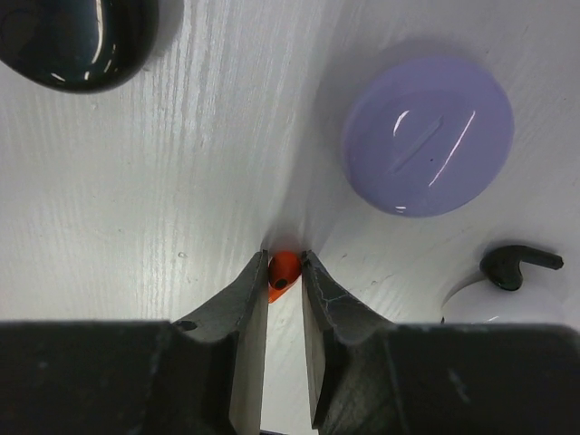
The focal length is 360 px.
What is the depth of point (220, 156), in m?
0.124
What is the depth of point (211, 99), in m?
0.112
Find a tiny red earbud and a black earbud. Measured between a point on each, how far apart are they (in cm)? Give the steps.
Tiny red earbud: at (283, 270), depth ~ 14.4 cm
Black earbud: at (517, 263), depth ~ 13.7 cm
Gap across the image ~ 9.1 cm
Depth gap = 14.4 - 13.7 = 0.7 cm
Total distance = sqrt(gap across the image**2 + depth gap**2) = sqrt(9.1**2 + 0.7**2) = 9.1 cm
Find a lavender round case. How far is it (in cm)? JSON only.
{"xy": [428, 136], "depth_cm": 9.7}
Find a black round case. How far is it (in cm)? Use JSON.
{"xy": [77, 41], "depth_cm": 8.9}
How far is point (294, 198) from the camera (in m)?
0.133
